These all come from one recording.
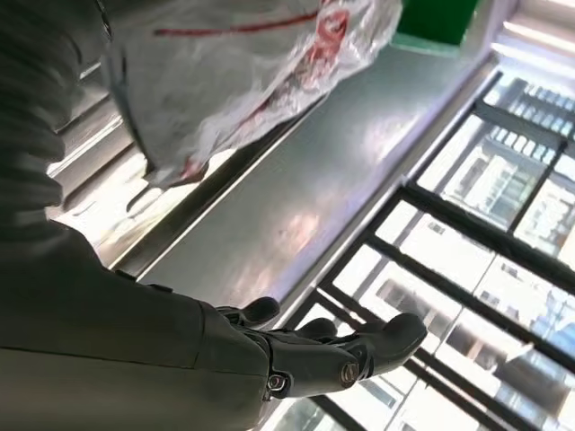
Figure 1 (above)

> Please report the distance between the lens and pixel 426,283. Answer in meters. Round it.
1.8 meters from the camera.
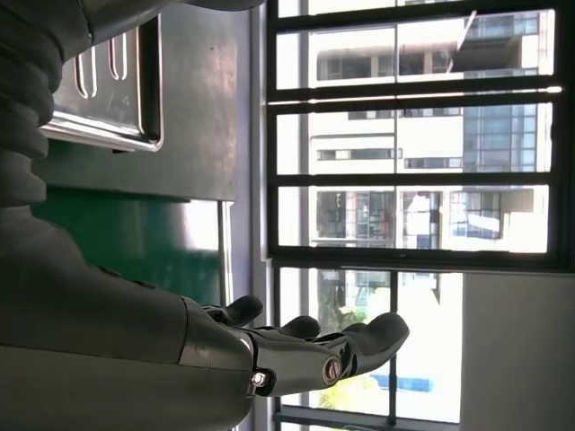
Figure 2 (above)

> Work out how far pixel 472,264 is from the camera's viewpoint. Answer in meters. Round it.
1.8 meters or so.
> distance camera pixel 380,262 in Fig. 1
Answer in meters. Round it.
Looks like 1.9 meters.
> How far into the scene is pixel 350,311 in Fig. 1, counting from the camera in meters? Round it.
That's 1.9 meters.
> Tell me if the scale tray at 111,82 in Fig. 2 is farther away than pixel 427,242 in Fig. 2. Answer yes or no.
no
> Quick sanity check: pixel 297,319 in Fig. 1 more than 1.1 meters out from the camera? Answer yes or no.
yes
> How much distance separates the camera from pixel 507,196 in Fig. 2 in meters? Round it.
1.7 meters, roughly.
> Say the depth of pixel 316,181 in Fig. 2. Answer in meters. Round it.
2.0 meters, roughly.
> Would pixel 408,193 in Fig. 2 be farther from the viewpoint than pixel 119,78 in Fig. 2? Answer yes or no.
yes
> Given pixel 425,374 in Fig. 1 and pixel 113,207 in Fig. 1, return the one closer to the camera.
I'd say pixel 113,207 in Fig. 1.
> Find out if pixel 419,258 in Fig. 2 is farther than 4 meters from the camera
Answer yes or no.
no
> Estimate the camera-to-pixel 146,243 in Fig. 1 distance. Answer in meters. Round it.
Roughly 0.3 meters.
